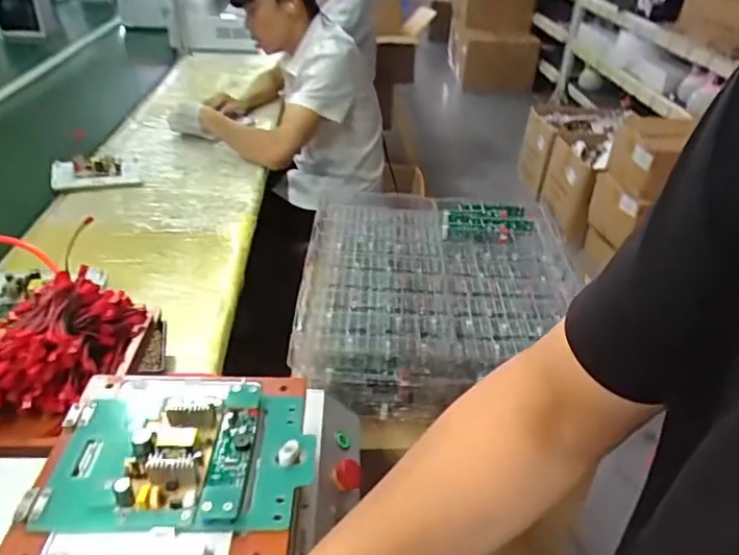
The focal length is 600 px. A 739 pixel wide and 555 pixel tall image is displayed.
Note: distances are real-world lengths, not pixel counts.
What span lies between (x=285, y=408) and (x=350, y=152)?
121.9 cm

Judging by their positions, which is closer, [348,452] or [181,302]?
[348,452]

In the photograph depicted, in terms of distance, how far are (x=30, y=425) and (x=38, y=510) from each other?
0.159 meters

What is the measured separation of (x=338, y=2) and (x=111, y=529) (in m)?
2.037

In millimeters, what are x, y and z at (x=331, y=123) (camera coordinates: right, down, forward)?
(-96, -400, 1561)

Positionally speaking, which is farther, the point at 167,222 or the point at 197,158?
the point at 197,158

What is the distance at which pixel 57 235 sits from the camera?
1.127m

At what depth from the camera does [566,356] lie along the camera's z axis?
355 mm

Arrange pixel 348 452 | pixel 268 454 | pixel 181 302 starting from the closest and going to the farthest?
pixel 268 454 → pixel 348 452 → pixel 181 302

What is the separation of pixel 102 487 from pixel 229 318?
0.559m

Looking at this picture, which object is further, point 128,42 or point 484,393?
point 128,42

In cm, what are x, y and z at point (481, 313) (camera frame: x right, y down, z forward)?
(14.6, 4.7, 77.4)

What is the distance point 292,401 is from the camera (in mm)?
543

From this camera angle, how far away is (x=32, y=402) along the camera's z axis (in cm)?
58.7

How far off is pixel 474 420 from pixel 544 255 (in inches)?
23.09

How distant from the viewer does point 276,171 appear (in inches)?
61.67

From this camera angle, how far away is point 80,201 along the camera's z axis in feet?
3.756

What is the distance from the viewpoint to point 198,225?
121.8cm

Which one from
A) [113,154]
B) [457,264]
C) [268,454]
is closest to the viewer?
[268,454]

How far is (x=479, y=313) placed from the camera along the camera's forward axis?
773mm

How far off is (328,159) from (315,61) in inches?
10.98

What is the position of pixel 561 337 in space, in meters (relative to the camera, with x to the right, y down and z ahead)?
(0.118, 0.037, 0.362)

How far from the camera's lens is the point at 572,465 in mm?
368
